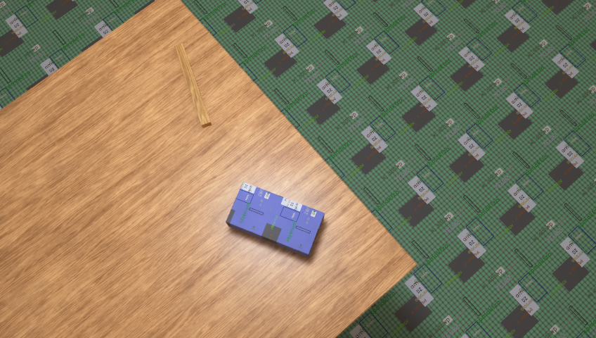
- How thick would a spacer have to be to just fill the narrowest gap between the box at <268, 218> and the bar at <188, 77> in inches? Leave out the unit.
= 6.4
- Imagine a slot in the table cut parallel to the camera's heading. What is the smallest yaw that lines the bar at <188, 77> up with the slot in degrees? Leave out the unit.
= 19
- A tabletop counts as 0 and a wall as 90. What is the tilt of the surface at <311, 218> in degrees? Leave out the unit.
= 0
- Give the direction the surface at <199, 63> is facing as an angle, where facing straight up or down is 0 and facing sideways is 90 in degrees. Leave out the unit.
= 0
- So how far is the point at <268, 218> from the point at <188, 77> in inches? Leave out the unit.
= 14.6
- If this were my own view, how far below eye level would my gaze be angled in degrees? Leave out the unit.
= 74
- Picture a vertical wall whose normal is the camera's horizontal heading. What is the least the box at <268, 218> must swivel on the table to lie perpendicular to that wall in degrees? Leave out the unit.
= 67
